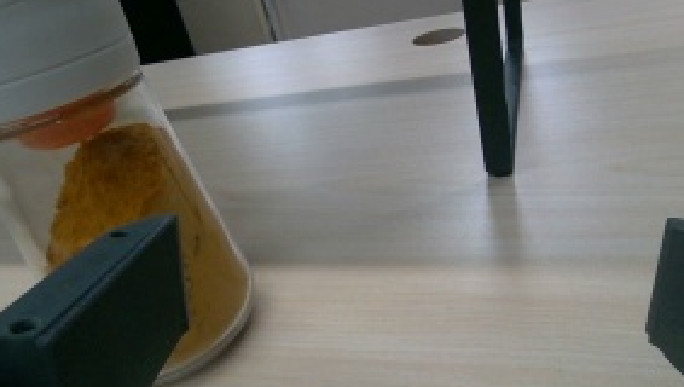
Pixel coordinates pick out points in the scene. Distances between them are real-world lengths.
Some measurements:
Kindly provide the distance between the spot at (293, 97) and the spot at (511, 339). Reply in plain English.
The distance is about 10.5 in.
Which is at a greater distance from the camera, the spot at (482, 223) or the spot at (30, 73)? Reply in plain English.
I'd go with the spot at (482, 223).
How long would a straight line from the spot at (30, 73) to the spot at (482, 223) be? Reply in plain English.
About 5.6 in apart.
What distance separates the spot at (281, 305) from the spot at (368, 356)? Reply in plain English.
The distance is about 1.6 in.
